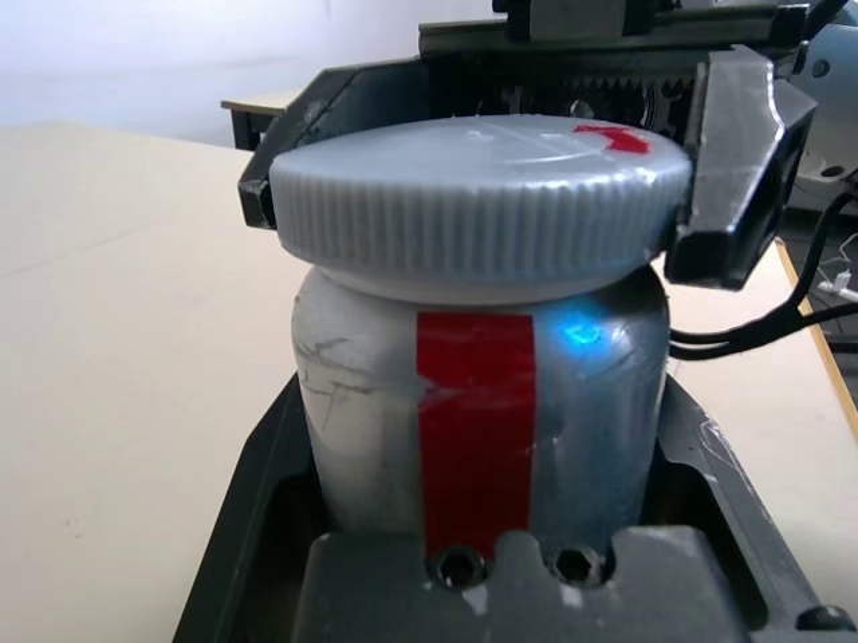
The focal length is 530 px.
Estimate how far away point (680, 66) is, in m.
0.12
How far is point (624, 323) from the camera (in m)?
0.07
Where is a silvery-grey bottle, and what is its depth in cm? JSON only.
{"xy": [468, 389], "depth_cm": 6.2}
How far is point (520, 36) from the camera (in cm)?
13.0
